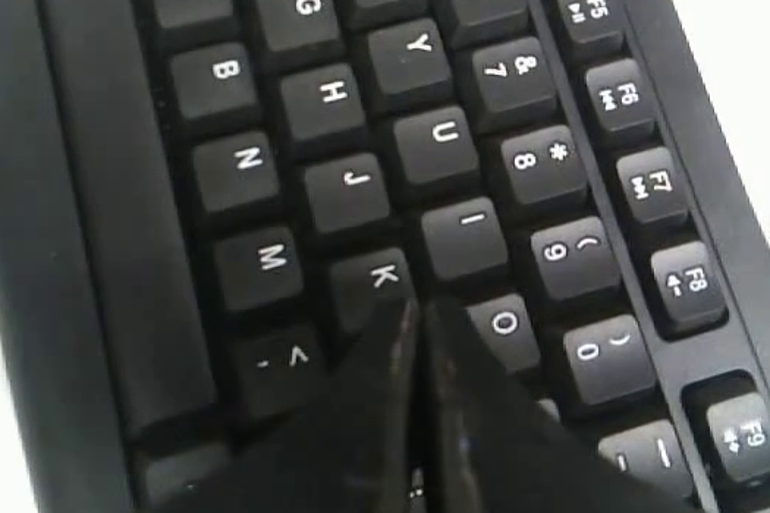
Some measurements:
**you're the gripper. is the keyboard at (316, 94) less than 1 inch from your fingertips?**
no

